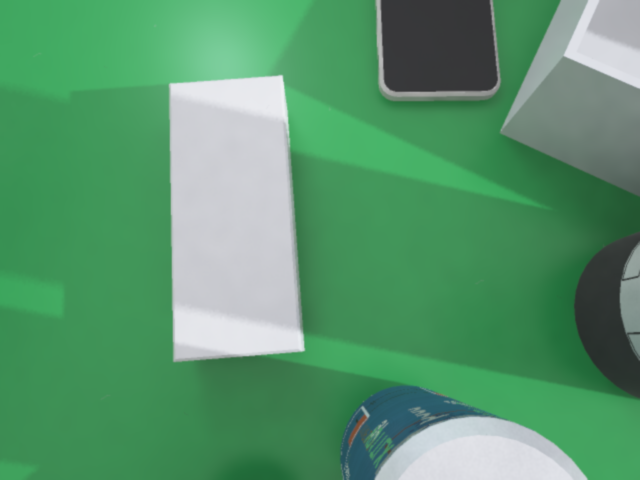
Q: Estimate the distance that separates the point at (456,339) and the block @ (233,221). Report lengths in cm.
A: 12.8cm.
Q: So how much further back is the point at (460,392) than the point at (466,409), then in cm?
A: 9.8cm.
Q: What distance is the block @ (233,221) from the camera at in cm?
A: 22.7cm.
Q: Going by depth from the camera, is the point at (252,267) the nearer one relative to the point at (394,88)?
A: Yes.
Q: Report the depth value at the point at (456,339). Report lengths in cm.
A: 25.3cm.
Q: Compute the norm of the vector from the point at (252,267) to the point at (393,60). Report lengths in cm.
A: 14.6cm.
